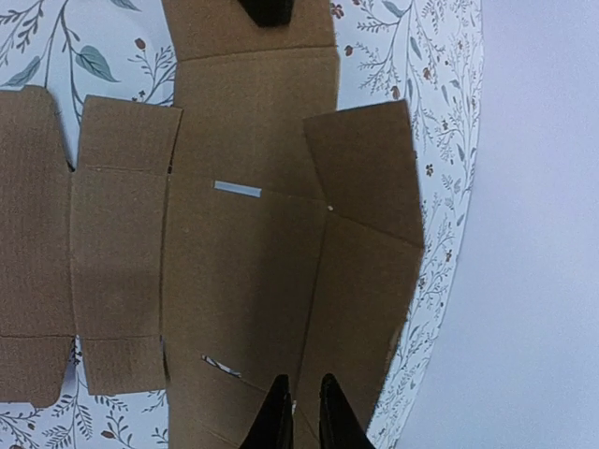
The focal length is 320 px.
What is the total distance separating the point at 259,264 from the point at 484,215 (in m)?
0.414

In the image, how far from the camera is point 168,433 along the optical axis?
20.7 centimetres

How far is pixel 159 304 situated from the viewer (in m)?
0.188

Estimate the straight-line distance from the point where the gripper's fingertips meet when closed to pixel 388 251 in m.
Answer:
0.051

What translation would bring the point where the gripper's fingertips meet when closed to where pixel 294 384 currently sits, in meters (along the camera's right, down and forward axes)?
(-0.004, 0.021, 0.040)

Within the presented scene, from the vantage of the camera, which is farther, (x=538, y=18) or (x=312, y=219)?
(x=538, y=18)

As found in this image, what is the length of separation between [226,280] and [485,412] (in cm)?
47.2

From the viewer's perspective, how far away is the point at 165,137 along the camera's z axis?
165 mm

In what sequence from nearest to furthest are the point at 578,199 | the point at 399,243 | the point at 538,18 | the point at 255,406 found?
1. the point at 399,243
2. the point at 255,406
3. the point at 578,199
4. the point at 538,18

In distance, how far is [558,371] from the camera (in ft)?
1.011

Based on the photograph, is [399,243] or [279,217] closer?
[399,243]

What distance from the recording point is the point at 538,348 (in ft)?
1.112

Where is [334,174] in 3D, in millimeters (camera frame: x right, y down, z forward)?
(12, -18, 116)

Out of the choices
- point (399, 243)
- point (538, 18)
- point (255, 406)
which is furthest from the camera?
point (538, 18)

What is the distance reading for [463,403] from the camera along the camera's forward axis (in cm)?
40.8

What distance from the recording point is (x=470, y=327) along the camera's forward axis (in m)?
0.426

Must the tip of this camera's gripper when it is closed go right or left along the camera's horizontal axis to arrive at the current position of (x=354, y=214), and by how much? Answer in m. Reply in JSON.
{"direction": "right", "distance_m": 0.018}

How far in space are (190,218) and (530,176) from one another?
1.479ft

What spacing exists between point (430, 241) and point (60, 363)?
1.324 ft

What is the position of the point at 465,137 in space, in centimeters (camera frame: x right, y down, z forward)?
(24.1, -12.4, 41.4)

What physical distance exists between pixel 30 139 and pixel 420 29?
1.292 feet

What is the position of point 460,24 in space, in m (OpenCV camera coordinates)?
(0.242, -0.300, 0.377)

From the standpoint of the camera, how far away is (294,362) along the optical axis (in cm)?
13.5

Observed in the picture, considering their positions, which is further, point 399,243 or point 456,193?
point 456,193

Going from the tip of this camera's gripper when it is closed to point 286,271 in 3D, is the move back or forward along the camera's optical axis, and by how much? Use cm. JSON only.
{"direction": "forward", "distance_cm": 4.5}

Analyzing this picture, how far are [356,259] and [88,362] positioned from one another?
7.19 inches

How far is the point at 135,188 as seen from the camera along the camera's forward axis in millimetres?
167
